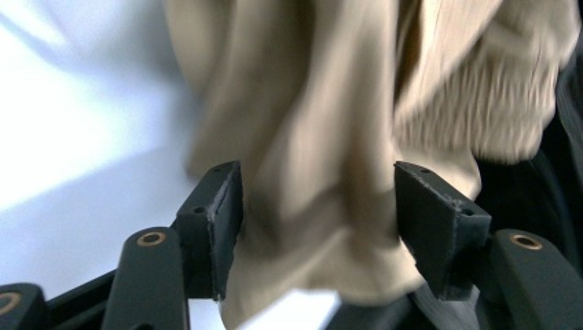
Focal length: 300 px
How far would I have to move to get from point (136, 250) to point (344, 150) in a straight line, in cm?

~6.3 cm

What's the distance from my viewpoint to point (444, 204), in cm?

Close to 7.5 cm.

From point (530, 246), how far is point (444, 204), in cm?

~1.9 cm

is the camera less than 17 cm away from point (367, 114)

yes

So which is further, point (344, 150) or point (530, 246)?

That's point (344, 150).

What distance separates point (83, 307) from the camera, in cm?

Around 6.0 cm.

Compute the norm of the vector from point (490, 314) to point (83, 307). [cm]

I'd say 8.9 cm.

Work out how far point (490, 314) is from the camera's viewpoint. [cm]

Around 6.8 cm.

